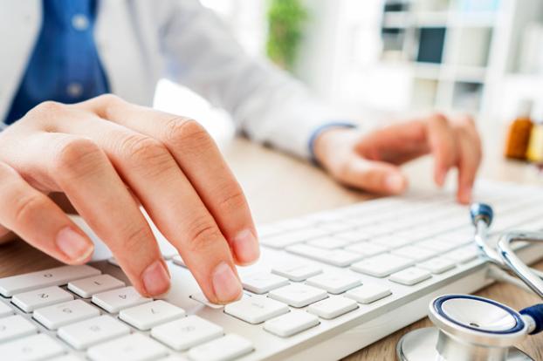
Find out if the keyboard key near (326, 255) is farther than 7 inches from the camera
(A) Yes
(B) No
(A)
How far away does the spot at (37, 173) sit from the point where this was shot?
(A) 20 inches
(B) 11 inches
(B)
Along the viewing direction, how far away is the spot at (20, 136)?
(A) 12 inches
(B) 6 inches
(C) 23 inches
(A)
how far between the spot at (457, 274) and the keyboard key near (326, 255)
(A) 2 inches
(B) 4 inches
(A)
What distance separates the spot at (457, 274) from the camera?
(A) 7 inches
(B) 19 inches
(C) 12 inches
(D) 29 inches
(C)
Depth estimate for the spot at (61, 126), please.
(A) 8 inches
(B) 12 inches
(B)
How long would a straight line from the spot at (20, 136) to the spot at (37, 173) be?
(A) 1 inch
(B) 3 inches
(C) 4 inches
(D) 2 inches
(A)
